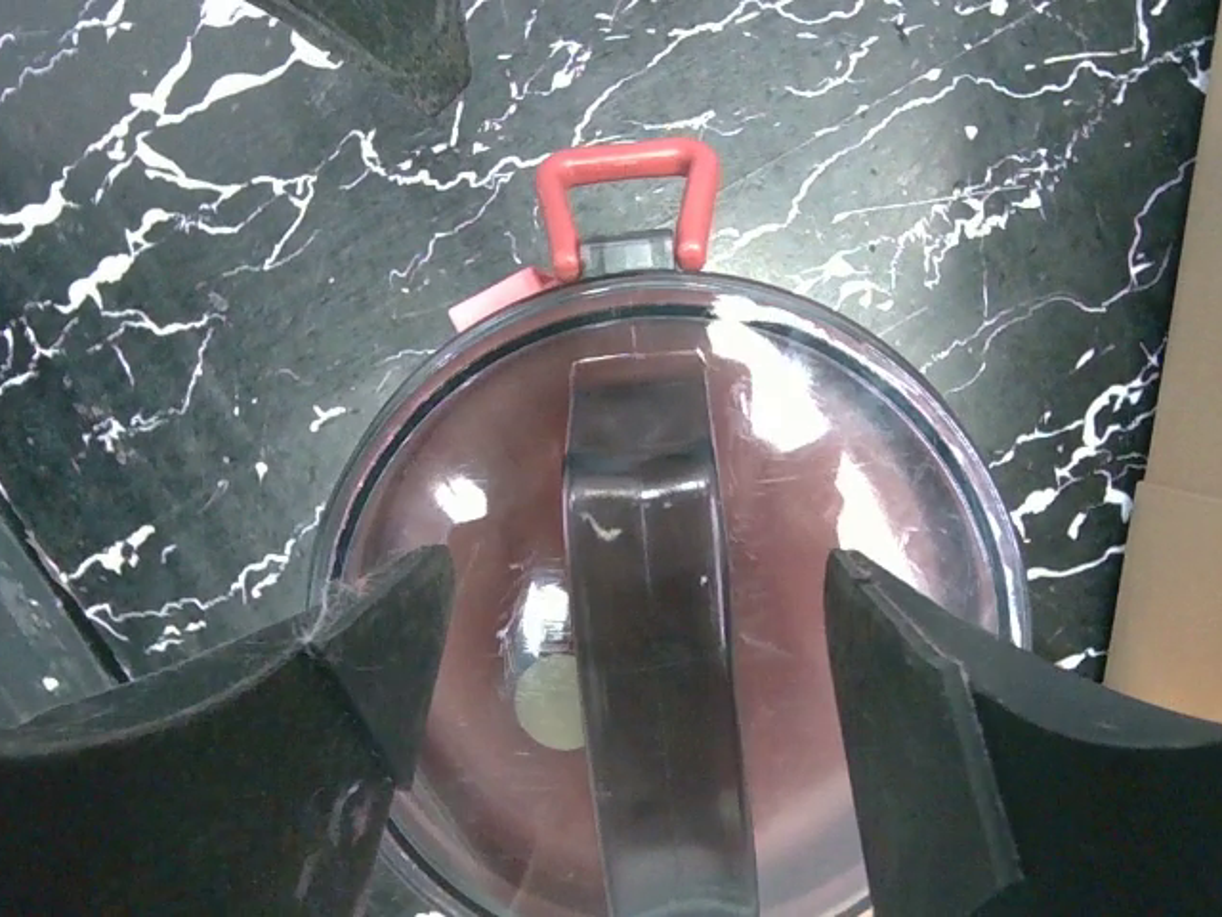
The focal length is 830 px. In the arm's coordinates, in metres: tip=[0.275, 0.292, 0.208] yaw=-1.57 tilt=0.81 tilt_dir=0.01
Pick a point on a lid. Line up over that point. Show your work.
Lid: at (665, 434)
Where the gripper would land: (632, 565)
Error right in the picture ≈ 0.006 m
Error up in the picture ≈ 0.024 m
Picture right, in the arm's axes = (cos(yaw), sin(yaw)) = (cos(-1.57), sin(-1.57)) = (0.001, -1.000)
Picture up, in the arm's axes = (-sin(yaw), cos(yaw)) = (1.000, 0.001)
Move = error right · picture right + error up · picture up = 0.006 · (0.001, -1.000) + 0.024 · (1.000, 0.001) = (0.024, -0.006) m
New position = tip + move = (0.275, 0.292) + (0.024, -0.006) = (0.299, 0.286) m
Distance to move = √(0.024² + (-0.006)²) = 0.025 m
Lined up before the move (within 0.02 m)? 0.025 ≥ 0.02, so no
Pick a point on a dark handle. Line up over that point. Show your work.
Dark handle: at (642, 524)
Where the gripper would land: (632, 565)
Error right in the picture ≈ 0.003 m
Error up in the picture ≈ 0.011 m
Picture right, in the arm's axes = (cos(yaw), sin(yaw)) = (cos(-1.57), sin(-1.57)) = (0.001, -1.000)
Picture up, in the arm's axes = (-sin(yaw), cos(yaw)) = (1.000, 0.001)
Move = error right · picture right + error up · picture up = 0.003 · (0.001, -1.000) + 0.011 · (1.000, 0.001) = (0.011, -0.003) m
New position = tip + move = (0.275, 0.292) + (0.011, -0.003) = (0.286, 0.289) m
Distance to move = √(0.011² + (-0.003)²) = 0.011 m
Lined up before the move (within 0.02 m)? 0.011 < 0.02, so yes
